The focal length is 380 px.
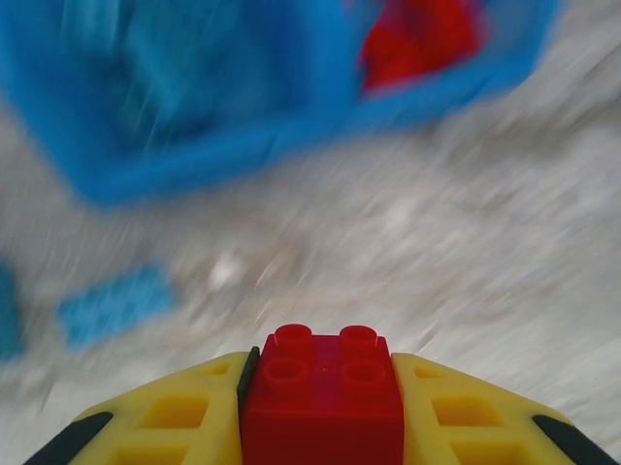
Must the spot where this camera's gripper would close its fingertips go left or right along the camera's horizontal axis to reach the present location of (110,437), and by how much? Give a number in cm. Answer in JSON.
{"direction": "left", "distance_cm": 3.2}

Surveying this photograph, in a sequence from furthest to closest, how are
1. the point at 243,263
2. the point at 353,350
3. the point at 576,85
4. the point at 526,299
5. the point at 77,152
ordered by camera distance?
1. the point at 576,85
2. the point at 526,299
3. the point at 243,263
4. the point at 77,152
5. the point at 353,350

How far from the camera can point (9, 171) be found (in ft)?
0.833

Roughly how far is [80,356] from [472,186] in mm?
302

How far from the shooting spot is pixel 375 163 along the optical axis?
0.958 feet

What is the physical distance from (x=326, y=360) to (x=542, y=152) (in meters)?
0.316

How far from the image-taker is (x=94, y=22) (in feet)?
0.766

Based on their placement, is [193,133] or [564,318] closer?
[193,133]

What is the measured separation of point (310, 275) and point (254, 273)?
0.126ft

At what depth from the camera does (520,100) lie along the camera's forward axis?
12.70 inches

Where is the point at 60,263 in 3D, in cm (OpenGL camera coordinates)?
(-16.7, -2.0, -24.7)

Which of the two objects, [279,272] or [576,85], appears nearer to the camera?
[279,272]

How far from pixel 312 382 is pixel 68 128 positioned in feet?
0.605

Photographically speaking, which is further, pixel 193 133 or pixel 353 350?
pixel 193 133

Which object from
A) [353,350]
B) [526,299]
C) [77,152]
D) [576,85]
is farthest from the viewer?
[576,85]

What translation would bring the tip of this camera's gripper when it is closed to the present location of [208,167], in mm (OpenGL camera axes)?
(-65, 74, -132)

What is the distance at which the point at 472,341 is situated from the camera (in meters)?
0.275

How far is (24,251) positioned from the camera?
246 millimetres

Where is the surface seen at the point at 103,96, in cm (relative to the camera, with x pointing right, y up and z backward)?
(-14.4, 9.3, -25.6)

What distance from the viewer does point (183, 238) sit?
26.1 cm

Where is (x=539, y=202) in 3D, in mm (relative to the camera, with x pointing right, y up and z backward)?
(182, 24, -305)

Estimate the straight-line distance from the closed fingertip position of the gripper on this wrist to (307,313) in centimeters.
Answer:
17.1

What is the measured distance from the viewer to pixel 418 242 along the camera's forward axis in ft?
0.932

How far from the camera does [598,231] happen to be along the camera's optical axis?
307 millimetres

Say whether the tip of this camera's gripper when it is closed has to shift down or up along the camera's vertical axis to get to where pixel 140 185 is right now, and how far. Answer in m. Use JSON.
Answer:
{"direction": "up", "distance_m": 0.062}

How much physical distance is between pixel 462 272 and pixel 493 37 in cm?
17.4

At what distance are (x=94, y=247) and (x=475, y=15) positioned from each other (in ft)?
1.040
